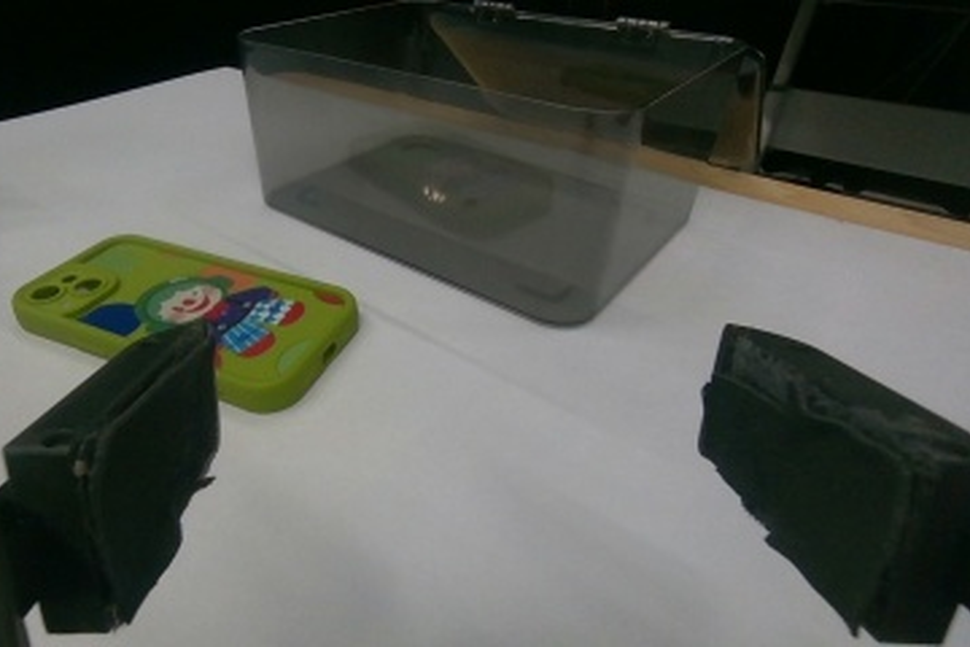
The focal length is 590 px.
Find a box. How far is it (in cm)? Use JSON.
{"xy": [475, 128], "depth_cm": 24.2}
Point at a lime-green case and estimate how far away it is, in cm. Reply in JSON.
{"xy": [138, 287], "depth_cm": 27.8}
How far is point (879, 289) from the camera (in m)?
0.291
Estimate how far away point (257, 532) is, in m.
0.185
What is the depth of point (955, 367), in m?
0.244
